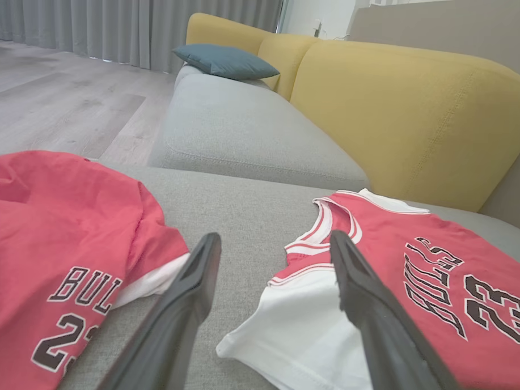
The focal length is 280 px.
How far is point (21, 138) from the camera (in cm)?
112.2
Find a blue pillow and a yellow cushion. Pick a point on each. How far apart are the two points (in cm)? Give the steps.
Blue pillow: at (224, 61), depth ≈ 150.3 cm
Yellow cushion: at (425, 111), depth ≈ 65.1 cm
Difference across the image ≈ 87.1 cm
Depth difference = 150.3 - 65.1 = 85.2 cm
Distance = sqrt(difference across the image^2 + depth difference^2) = sqrt(87.1^2 + 85.2^2) = 121.8 cm
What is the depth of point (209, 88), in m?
1.07
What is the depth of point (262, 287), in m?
0.25
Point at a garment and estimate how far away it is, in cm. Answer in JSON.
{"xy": [45, 244], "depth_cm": 19.0}
